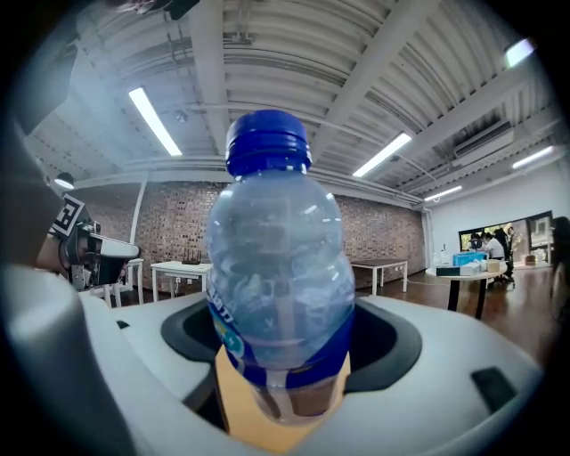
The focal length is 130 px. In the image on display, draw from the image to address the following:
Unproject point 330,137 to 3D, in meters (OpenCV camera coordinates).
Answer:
(0.644, -1.309, 1.723)

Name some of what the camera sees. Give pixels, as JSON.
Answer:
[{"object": "bottle", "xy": [276, 284]}]

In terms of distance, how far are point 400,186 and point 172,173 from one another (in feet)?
19.450

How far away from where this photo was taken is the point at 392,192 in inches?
121.79

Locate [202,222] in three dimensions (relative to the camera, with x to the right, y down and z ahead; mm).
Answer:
(-1566, -84, 2275)

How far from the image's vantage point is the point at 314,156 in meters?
2.183

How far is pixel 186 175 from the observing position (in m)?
2.325

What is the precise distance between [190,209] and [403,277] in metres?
5.686

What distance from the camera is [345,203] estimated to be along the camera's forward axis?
9.977 feet

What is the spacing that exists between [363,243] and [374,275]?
1065 millimetres

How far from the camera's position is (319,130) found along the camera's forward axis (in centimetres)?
182.7

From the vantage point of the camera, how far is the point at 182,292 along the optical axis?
1888 millimetres

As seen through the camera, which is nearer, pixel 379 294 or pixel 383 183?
pixel 379 294

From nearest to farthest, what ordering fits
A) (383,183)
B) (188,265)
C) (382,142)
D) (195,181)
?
1. (188,265)
2. (382,142)
3. (195,181)
4. (383,183)

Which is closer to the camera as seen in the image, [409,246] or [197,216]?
[197,216]

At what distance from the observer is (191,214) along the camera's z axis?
2244mm

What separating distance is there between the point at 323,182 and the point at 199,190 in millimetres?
2655

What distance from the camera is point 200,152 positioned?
2.341m
